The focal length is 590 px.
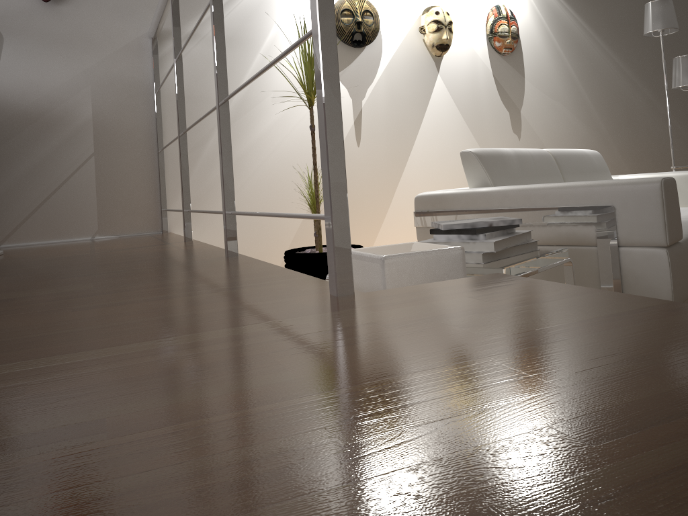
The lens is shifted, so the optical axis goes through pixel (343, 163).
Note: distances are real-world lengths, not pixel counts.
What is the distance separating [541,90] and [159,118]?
99.4 inches

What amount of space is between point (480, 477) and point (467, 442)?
0.14 feet

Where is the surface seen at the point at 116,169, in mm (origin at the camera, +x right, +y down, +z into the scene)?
(-1126, 29, 2913)

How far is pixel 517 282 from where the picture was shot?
0.89 metres

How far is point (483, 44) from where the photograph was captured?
386cm

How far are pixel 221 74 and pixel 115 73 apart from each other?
5.21 feet

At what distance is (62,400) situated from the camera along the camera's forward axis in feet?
1.60

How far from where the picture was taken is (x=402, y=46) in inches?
142

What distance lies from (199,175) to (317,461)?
2.83 metres

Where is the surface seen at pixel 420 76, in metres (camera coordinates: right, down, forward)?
(0.47, -0.54, 3.65)

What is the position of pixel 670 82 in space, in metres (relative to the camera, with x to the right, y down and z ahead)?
(2.52, -0.63, 4.54)

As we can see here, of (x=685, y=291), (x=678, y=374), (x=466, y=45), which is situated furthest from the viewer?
(x=466, y=45)

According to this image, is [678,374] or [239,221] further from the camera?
[239,221]

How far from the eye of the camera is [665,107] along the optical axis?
4.50m

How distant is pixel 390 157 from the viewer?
3.53m

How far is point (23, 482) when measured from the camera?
35 cm

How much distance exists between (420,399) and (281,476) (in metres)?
0.14

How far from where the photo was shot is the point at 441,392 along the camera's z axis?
0.45 m

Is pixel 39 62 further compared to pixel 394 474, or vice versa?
pixel 39 62

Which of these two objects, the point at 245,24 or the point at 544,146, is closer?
the point at 245,24

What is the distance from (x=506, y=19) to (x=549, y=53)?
18.0 inches

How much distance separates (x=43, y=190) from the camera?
2779mm

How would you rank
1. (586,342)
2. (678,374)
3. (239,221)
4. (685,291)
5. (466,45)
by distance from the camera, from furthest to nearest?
(466,45) → (239,221) → (685,291) → (586,342) → (678,374)
